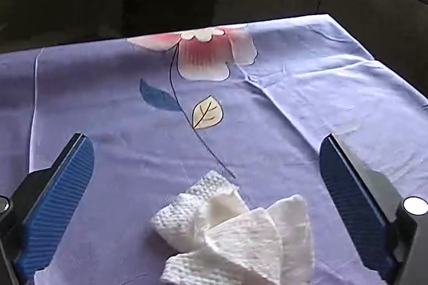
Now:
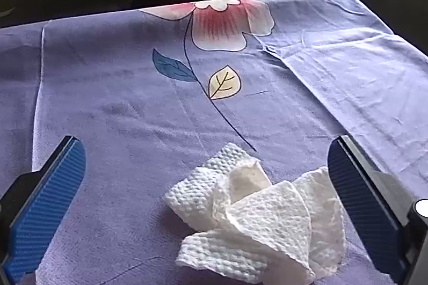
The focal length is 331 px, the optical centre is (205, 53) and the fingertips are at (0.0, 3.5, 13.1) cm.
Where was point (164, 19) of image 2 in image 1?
[150, 50]
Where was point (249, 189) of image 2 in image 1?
[227, 214]
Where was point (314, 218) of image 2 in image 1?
[285, 241]
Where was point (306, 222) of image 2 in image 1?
[278, 245]
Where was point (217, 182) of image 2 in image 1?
[198, 207]
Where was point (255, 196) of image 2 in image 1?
[232, 222]
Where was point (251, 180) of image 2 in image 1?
[228, 206]
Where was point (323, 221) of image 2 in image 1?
[294, 244]
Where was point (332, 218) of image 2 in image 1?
[303, 241]
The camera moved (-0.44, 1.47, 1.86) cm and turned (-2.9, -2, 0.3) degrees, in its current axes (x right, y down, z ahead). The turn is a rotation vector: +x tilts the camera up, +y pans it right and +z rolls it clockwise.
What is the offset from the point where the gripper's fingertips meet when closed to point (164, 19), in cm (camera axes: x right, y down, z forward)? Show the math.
In image 1: (150, 50)
Lens distortion: small
Corrected for the turn = (150, 50) rotated by (2.9, 2, -0.3) degrees = (162, 34)
Disparity in y = 34 − 19 = 15 px
Pixels from centre = 34 − 53 = -19 px
Depth = (focal length × move down − pixels from centre × move ahead) / disparity = (331 × 1.47 − (-19) × 1.86) / 15 = (486.57 − (-35.34)) / 15 = 521.91 / 15 = 34.8 cm
Right of the camera = (x − centre x) × depth / focal length = (164 − 205) × 34.8 / 331 = -4.3 cm
Down from the camera = (y − centre y) × depth / focal length = (19 − 53) × 34.8 / 331 = -3.6 cm
From the fingertips = (right, down, depth) − fingertips = (-4.3, -3.6, 34.8) − (0.0, 3.5, 13.1) = (-4.3, -7.1, 21.7) cm
Between the fingers? no
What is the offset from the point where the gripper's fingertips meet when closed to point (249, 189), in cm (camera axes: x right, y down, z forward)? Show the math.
In image 1: (227, 214)
Lens distortion: too large to triangulate
Depth by eye ≈ 18.2 cm
Right of the camera ≈ 2.6 cm
Down from the camera ≈ 8.0 cm
From the fingertips = (right, down, depth) − fingertips = (2.6, 8.0, 18.2) − (0.0, 3.5, 13.1) = (2.6, 4.5, 5.1) cm
Between the fingers? no
